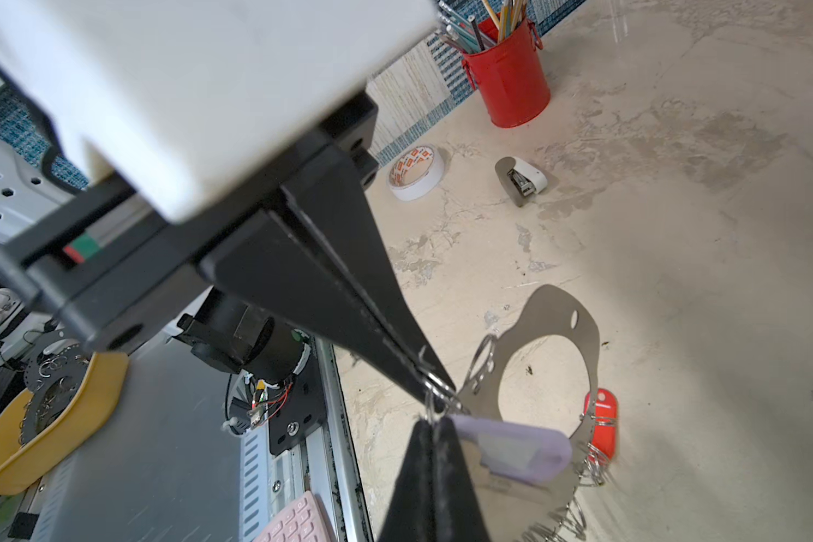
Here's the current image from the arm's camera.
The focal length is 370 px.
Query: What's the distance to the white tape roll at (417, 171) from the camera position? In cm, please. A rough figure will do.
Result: Approximately 55 centimeters
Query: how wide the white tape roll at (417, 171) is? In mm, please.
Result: Approximately 88 millimeters
